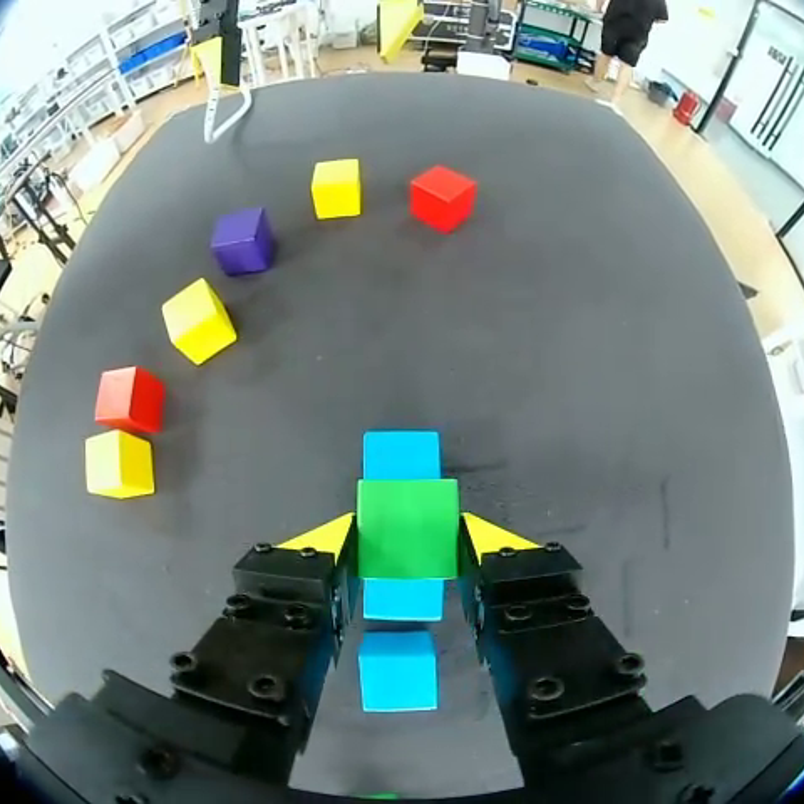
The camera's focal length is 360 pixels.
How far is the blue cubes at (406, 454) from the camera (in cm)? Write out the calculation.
Physical size ≈ 2.9 cm
Edge pixels: (364, 454), (439, 454)
Apparent size = 439 − 364 = 75 px
Distance = focal length × physical size ÷ apparent size = 360 × 2.9 ÷ 75 = 13.9 cm
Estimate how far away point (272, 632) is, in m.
0.051
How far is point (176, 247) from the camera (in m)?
0.208
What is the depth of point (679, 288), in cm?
21.9
